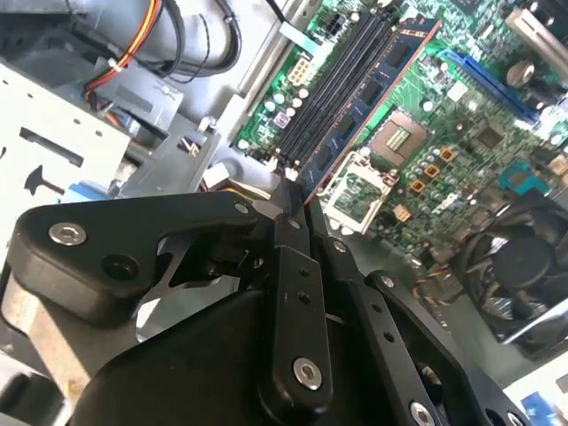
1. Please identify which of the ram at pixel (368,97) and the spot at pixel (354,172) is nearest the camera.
The ram at pixel (368,97).
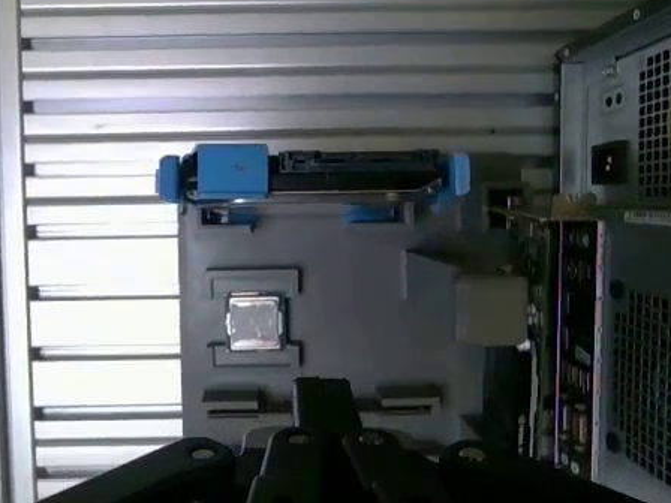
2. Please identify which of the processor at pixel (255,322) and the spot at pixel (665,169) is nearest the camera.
The spot at pixel (665,169).
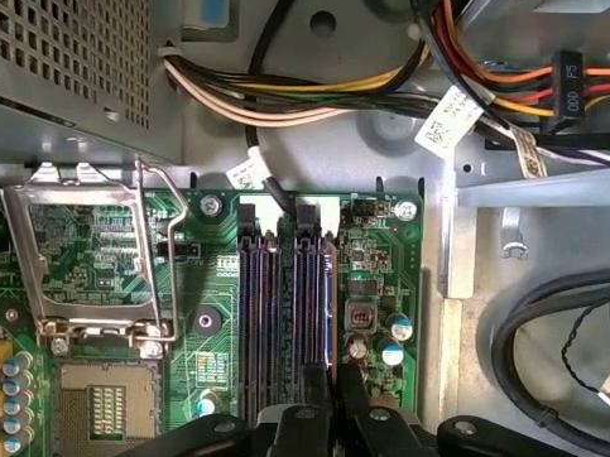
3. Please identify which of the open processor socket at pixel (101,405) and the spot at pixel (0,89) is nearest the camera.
The spot at pixel (0,89).
